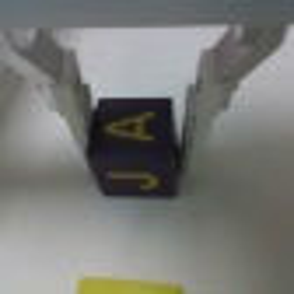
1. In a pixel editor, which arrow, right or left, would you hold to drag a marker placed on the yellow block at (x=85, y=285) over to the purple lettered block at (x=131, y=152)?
Right.
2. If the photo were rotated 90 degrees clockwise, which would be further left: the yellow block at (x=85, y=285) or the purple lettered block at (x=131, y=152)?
The yellow block.
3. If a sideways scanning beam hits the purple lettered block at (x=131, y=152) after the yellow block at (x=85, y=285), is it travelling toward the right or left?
Right.
